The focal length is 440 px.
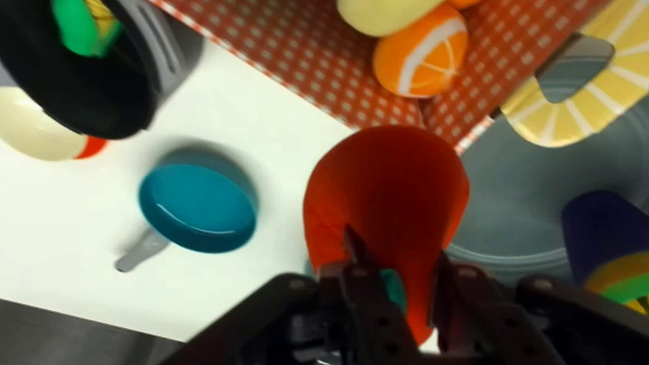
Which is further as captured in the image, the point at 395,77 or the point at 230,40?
the point at 395,77

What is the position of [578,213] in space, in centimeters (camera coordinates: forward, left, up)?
(37.8, -20.9, -2.6)

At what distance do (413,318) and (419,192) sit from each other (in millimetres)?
42

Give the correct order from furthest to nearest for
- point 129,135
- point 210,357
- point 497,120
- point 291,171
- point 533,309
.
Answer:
point 291,171
point 497,120
point 129,135
point 533,309
point 210,357

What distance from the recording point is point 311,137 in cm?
37.7

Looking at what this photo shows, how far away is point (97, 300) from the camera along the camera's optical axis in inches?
22.52

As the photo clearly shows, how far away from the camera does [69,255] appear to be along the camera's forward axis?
20.34 inches

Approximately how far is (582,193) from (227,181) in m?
0.307

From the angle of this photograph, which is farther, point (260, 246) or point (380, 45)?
point (260, 246)

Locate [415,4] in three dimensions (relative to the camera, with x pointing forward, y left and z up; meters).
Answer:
(0.219, -0.043, 0.085)

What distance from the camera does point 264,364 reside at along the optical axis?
4.05 inches

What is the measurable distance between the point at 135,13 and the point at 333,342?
0.656ft

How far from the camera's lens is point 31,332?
96.5cm

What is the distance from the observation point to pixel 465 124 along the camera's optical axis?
10.07 inches

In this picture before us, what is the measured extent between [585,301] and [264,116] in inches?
11.51

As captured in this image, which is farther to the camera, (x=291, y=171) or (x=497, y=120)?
(x=291, y=171)

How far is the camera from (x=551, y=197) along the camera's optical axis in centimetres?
39.1

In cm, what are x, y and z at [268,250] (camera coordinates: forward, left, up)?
(47.3, 6.0, -7.4)

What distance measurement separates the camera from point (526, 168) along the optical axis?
0.375 m

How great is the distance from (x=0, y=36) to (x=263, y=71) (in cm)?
18.3

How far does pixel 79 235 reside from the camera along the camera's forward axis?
49.1cm

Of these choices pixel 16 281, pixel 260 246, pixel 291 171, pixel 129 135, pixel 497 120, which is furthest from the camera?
pixel 16 281
